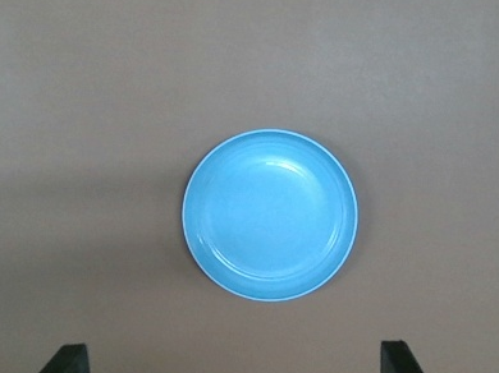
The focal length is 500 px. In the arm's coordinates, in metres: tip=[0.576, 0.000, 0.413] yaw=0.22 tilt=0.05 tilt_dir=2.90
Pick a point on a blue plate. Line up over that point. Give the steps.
Blue plate: at (270, 199)
Where the gripper would land: (270, 187)
Gap right in the picture ≈ -0.001 m
Gap up in the picture ≈ -0.014 m
Picture right, in the arm's axes = (cos(yaw), sin(yaw)) = (cos(0.22), sin(0.22)) = (0.976, 0.218)
Picture up, in the arm's axes = (-sin(yaw), cos(yaw)) = (-0.218, 0.976)
Move = gap right × picture right + gap up × picture up = -0.001 × (0.976, 0.218) + (-0.014) × (-0.218, 0.976) = (0.002, -0.014) m
Goal = tip + move = (0.576, 0.000) + (0.002, -0.014) = (0.578, -0.014) m
Distance to move = √(0.002² + (-0.014)²) = 0.014 m
Already lined up (within 0.02 m)? 0.014 < 0.02, so yes
